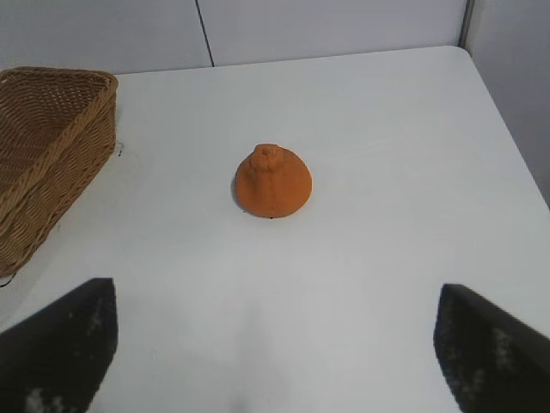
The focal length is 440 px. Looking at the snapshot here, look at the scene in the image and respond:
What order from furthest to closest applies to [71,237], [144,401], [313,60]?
[313,60], [71,237], [144,401]

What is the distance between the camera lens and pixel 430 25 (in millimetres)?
708

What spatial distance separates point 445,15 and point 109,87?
0.52 meters

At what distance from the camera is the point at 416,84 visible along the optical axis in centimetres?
68.0

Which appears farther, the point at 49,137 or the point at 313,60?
the point at 313,60

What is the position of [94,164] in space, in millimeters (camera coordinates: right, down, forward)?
(-237, -42, 575)

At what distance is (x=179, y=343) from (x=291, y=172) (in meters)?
0.22

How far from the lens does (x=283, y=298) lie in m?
0.44

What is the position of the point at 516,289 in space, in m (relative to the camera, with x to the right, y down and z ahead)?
(0.230, 0.089, 0.429)

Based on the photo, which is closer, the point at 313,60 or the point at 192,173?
the point at 192,173

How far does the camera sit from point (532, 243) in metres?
0.46

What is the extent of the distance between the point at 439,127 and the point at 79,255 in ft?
1.59

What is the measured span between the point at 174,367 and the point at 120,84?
52.4cm

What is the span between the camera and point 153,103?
707 mm

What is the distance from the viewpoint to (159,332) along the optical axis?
0.43 m

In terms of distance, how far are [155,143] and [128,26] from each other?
0.705 ft

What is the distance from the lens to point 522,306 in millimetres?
417

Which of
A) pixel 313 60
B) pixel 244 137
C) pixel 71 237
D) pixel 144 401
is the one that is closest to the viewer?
pixel 144 401

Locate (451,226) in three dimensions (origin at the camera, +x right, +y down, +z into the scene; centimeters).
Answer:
(19.1, 3.3, 48.8)

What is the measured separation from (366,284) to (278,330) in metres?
0.10

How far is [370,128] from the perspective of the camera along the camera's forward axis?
617 mm

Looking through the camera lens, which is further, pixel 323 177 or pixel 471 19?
pixel 471 19

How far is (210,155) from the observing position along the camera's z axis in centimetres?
60.7
